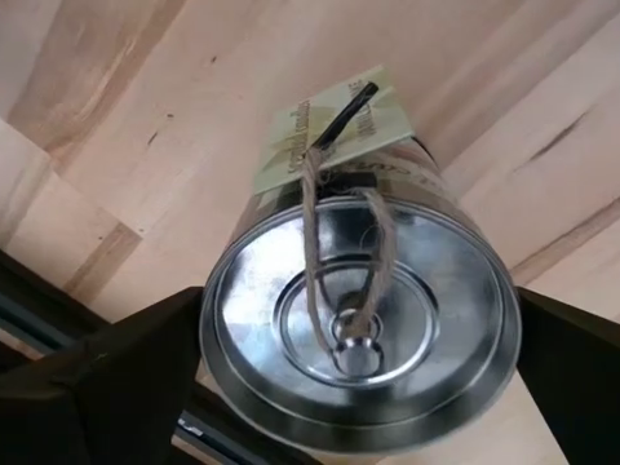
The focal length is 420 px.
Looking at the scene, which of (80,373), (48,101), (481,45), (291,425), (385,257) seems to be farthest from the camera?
(48,101)

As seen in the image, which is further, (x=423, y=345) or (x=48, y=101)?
(x=48, y=101)

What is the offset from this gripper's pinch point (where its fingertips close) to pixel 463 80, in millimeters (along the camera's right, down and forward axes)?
(44, -76, 43)

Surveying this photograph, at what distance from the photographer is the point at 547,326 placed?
86mm

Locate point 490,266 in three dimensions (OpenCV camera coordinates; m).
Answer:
(0.039, 0.007, 0.089)

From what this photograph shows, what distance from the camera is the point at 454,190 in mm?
171

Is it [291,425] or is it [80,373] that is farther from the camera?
[291,425]

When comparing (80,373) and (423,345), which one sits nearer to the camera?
(80,373)

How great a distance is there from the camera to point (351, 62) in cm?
15.3

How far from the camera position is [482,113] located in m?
0.157

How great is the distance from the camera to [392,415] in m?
0.109

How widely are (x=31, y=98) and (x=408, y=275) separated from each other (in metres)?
0.165

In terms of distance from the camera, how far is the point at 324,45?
151 millimetres

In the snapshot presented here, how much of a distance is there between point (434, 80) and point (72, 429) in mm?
149

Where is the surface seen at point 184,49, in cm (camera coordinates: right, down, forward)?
(-4.6, -6.7, 15.5)

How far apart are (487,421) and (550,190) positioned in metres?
0.135

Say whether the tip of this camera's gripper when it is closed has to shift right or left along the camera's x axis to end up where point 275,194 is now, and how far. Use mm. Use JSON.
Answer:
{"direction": "left", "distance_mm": 20}

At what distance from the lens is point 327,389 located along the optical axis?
106 millimetres

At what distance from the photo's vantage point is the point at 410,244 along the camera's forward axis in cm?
8.9

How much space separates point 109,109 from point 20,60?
3.6 centimetres

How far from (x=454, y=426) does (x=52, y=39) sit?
0.615ft

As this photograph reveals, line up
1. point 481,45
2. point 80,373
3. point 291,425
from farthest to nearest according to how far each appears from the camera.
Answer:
point 481,45
point 291,425
point 80,373

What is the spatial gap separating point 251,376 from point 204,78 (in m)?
0.111

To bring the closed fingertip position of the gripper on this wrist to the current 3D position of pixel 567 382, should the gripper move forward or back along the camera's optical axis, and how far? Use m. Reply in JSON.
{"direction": "back", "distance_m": 0.028}

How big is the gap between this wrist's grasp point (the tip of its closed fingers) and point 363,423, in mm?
31

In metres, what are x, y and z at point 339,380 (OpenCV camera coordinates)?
(0.007, 0.037, 0.104)

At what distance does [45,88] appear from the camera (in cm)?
16.6
